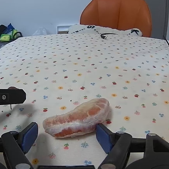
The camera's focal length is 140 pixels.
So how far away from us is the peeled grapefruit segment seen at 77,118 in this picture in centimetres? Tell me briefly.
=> Close to 15.4cm.
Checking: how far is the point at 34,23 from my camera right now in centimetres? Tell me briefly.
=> Around 168.5cm.
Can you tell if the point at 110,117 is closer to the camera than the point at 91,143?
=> No
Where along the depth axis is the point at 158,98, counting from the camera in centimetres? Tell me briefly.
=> Roughly 21.6cm.
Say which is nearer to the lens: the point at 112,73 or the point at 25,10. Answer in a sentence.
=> The point at 112,73 is the nearer one.
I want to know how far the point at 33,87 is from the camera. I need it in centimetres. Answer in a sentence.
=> It's about 24.6cm away.
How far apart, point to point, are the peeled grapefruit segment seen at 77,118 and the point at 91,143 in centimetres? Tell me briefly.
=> Somewhere around 3.4cm.
